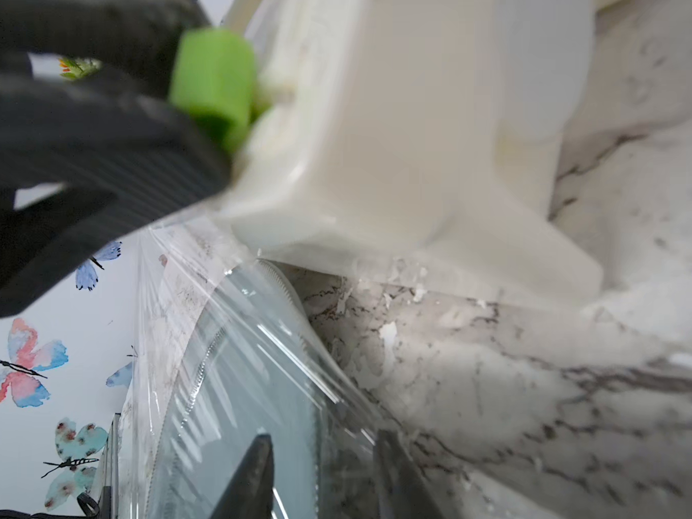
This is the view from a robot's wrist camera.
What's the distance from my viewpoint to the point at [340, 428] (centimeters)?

12.9

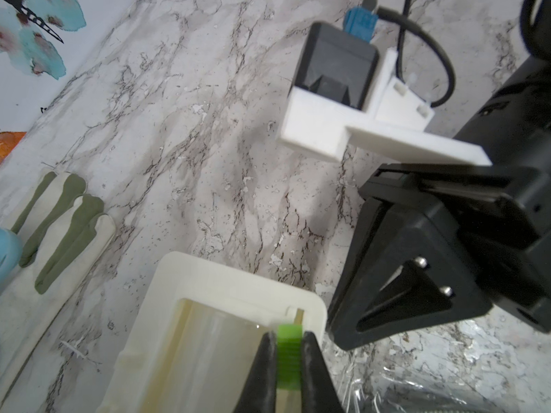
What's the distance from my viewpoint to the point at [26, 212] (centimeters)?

24.0

